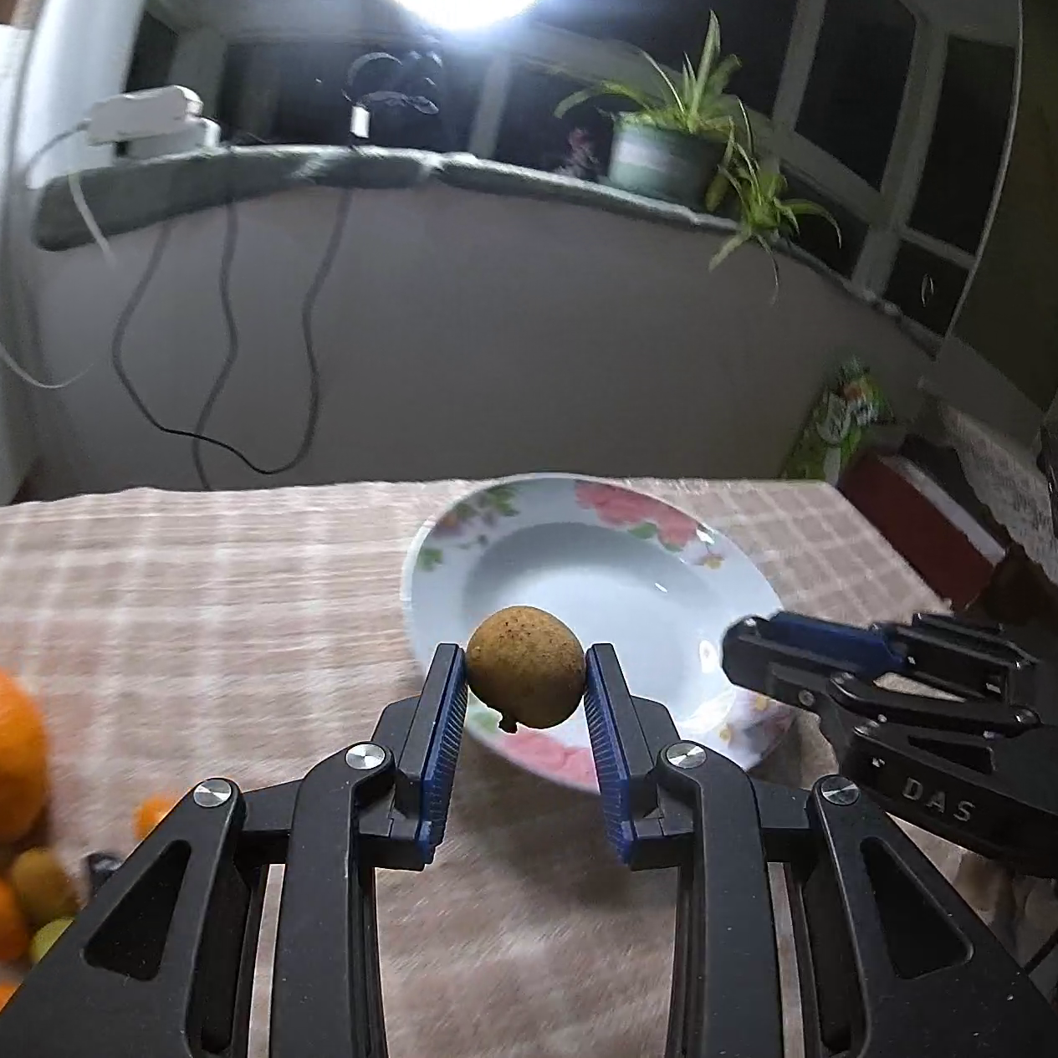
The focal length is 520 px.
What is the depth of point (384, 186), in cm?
39.0
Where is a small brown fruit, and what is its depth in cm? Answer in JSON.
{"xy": [523, 659], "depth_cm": 10.3}
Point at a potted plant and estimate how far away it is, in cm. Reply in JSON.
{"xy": [672, 142], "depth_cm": 47.8}
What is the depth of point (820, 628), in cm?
15.7
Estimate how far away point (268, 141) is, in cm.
35.7
